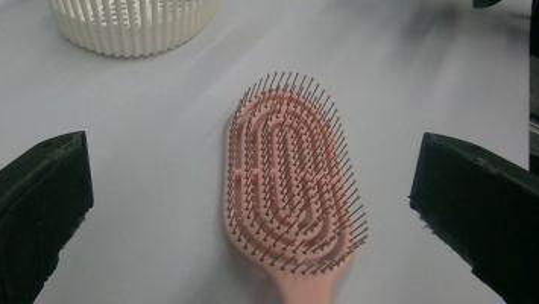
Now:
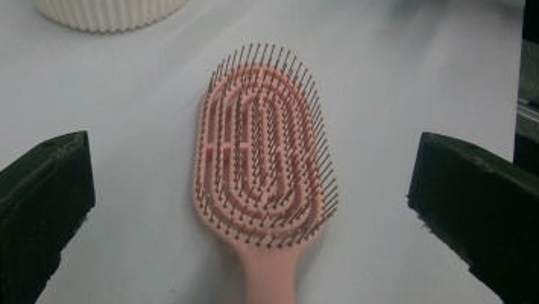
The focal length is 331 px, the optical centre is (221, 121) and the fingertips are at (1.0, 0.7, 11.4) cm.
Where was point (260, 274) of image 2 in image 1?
[297, 300]
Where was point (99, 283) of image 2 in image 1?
out of view
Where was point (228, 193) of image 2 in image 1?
[259, 219]
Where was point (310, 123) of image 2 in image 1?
[334, 150]
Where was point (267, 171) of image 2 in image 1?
[296, 197]
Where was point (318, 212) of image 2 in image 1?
[346, 238]
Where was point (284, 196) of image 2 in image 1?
[313, 222]
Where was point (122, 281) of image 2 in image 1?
out of view
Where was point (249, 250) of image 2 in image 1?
[285, 276]
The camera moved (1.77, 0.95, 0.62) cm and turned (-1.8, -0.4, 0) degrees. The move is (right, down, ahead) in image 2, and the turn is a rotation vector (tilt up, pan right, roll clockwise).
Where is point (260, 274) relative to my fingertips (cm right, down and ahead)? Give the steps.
In image 1: (297, 300)
Lens distortion: small
With the camera's turn undone = (297, 300) rotated by (1.8, 0.4, 0) degrees = (298, 287)
Parallax in x = 298 - 260 = 38 px
Pixels from centre = 298 - 221 = 77 px
Depth = (focal length × move right - pixels from centre × move ahead) / parallax = (331 × 1.77 - 77 × 0.62) / 38 = (585.87 - 47.74) / 38 = 538.13 / 38 = 14.2 cm
Right of the camera = (x - centre x) × depth / focal length = (260 - 221) × 14.2 / 331 = 1.7 cm
Down from the camera = (y - centre y) × depth / focal length = (274 - 121) × 14.2 / 331 = 6.6 cm
Offset = (right, down, depth) - fingertips = (1.7, 6.6, 14.2) - (1.0, 0.7, 11.4) = (0.7, 5.9, 2.8) cm
Would closing now pinch that exact spot? no
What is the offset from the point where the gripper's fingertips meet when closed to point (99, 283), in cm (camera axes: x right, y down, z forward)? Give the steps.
In image 1: out of view, so can't triangulate
Estimated depth ≈ 15.1 cm
Right of the camera = (x - centre x) × depth / focal length = (99 - 221) × 15.1 / 331 = -5.6 cm
Down from the camera = (y - centre y) × depth / focal length = (283 - 121) × 15.1 / 331 = 7.4 cm
Offset = (right, down, depth) - fingertips = (-5.6, 7.4, 15.1) - (1.0, 0.7, 11.4) = (-6.6, 6.7, 3.7) cm
Would closing now pinch that exact spot? no
